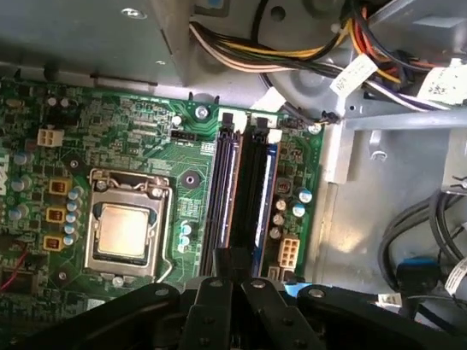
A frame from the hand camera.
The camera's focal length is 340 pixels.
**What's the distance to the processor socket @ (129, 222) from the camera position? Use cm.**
21.3 cm

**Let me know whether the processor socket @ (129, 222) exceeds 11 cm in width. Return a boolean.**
false

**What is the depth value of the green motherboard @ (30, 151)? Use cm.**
21.3 cm

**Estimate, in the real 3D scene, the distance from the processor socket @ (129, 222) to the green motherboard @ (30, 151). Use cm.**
7.7 cm

